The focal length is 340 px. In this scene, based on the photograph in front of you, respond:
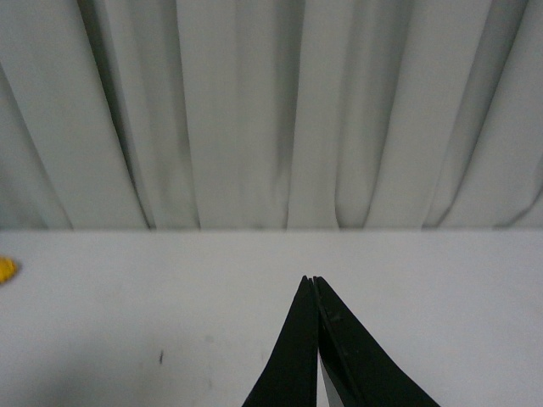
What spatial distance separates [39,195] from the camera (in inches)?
20.91

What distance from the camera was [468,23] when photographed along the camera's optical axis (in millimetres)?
366

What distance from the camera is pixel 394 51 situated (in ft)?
1.350

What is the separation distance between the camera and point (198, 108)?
0.429 metres

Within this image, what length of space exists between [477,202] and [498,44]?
0.230 meters

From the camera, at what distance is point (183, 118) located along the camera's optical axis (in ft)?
1.498

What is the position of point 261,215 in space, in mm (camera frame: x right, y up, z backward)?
(-16, -13, -554)

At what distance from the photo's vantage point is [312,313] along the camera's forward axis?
0.262 ft

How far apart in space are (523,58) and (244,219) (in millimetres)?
424

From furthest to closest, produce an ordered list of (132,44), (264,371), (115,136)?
1. (115,136)
2. (132,44)
3. (264,371)

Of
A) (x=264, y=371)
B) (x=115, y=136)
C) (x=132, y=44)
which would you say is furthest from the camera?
(x=115, y=136)

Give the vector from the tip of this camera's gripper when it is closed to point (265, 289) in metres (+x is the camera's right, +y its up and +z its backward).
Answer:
(-0.016, -0.090, -0.362)

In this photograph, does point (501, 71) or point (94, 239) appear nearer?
point (501, 71)

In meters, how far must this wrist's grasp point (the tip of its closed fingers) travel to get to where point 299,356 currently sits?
0.034

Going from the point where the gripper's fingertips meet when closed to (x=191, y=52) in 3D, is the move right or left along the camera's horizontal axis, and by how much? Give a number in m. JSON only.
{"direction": "left", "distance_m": 0.101}

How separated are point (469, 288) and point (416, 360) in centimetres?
15.6

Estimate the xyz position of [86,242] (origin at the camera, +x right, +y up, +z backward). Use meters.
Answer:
(-0.302, -0.057, -0.549)

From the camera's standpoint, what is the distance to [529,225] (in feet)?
1.866

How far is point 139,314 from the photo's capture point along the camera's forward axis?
426 millimetres

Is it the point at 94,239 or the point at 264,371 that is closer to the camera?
the point at 264,371

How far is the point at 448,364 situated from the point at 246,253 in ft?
0.983

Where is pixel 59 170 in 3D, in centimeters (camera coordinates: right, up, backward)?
(-31.1, 5.5, -49.1)

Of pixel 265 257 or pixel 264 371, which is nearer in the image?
pixel 264 371

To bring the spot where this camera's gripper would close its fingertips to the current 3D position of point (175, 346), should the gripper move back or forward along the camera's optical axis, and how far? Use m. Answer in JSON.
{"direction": "forward", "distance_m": 0.285}

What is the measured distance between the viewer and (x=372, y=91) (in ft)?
1.434

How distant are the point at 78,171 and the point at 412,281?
50.8cm

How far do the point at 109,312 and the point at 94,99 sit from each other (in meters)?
0.273
